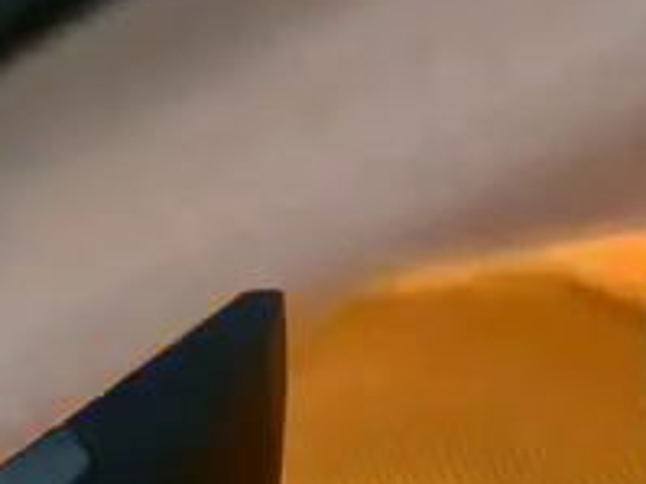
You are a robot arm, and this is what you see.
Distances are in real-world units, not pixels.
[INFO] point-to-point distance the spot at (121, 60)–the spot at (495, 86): 0.079 metres
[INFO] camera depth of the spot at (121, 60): 0.207 metres
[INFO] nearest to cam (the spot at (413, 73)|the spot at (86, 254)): The spot at (413, 73)
